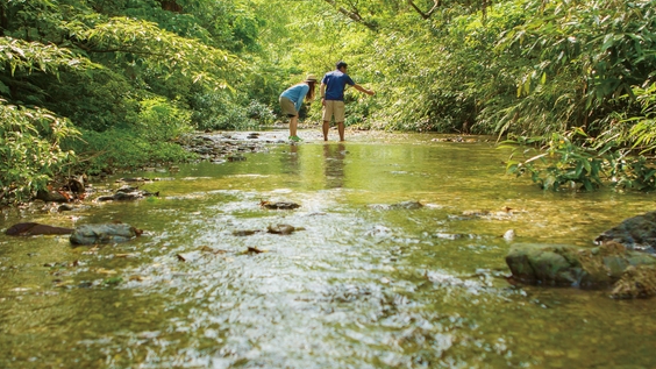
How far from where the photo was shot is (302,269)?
9.35 ft

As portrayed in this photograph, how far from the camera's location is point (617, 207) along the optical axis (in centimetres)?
446

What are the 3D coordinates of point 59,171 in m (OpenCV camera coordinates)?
(-2.39, -0.12, 5.60)

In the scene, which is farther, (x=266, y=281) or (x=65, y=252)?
(x=65, y=252)

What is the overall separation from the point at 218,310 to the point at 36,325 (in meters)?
0.61

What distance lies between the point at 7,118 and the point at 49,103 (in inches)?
123

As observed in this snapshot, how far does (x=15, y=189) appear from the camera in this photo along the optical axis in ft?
15.4

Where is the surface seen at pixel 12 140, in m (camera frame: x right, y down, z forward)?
(-2.33, -0.33, 4.62)

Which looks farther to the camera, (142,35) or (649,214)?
(142,35)

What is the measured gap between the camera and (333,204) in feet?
15.7

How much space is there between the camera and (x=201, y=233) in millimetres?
3695

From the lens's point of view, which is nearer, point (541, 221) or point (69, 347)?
point (69, 347)

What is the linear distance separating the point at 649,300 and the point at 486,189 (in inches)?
128

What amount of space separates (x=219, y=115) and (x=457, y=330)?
2128 cm

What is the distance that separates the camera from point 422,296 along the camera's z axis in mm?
2461

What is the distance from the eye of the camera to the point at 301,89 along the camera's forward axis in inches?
545

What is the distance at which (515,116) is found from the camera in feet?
40.1

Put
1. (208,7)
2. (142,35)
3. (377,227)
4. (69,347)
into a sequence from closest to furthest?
(69,347) → (377,227) → (142,35) → (208,7)

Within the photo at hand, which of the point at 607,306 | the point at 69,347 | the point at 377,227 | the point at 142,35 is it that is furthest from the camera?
the point at 142,35

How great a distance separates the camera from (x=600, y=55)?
13.7ft

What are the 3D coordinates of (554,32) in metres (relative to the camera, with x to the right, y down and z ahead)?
(1.64, -1.11, 4.49)

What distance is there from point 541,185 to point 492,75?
794cm

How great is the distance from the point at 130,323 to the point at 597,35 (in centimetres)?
361
